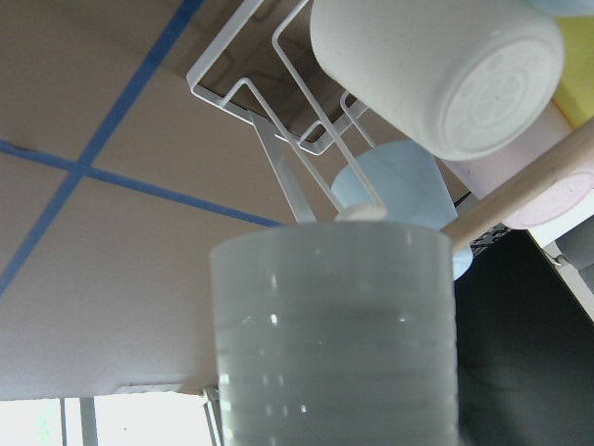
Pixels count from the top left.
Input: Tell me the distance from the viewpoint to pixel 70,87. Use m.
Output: 0.273 meters from the camera.
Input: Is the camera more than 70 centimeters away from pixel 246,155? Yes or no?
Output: no
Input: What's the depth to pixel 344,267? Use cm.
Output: 10.4 centimeters.
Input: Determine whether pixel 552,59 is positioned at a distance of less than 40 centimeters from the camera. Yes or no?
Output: yes
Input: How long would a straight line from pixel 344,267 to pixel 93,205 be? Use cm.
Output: Straight line: 30.3 centimeters.
